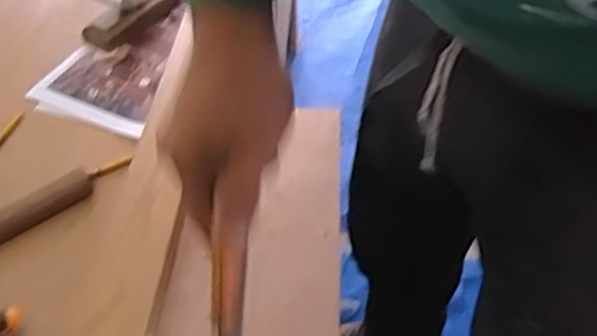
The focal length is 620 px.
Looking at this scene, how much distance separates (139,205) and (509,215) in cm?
36.6

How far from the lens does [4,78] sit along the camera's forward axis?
32.86 inches

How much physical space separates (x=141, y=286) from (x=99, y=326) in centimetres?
5.0

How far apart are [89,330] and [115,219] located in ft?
0.454

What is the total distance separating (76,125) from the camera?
2.495 ft

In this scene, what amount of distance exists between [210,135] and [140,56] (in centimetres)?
54.1

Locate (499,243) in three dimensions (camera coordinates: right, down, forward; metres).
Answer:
(0.178, 0.067, 0.558)

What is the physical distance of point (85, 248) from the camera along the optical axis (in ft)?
2.036

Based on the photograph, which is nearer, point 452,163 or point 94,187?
point 452,163

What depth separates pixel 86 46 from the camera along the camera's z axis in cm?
87.3

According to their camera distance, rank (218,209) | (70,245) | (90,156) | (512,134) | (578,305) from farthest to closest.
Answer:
(90,156) → (70,245) → (512,134) → (578,305) → (218,209)

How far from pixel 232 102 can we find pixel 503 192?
296 millimetres

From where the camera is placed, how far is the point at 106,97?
80.8cm

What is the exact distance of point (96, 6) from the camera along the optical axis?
960 millimetres

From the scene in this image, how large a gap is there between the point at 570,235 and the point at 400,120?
0.886ft

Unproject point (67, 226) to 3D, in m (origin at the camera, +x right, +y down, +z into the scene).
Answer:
(-0.250, 0.064, 0.652)

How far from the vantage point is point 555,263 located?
20.84 inches

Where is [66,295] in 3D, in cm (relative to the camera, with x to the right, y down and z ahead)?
(-22.3, 12.3, 57.9)

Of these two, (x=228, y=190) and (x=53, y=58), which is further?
(x=53, y=58)

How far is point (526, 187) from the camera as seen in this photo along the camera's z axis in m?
0.550

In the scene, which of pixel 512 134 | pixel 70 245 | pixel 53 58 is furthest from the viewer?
pixel 53 58

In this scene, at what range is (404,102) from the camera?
0.738 m
